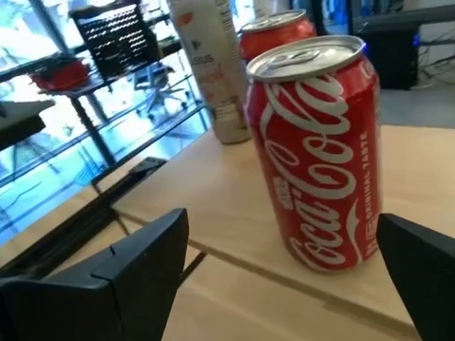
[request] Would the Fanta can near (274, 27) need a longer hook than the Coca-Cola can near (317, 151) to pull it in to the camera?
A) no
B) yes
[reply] B)
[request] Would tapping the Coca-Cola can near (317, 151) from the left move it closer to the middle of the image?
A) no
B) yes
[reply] A)
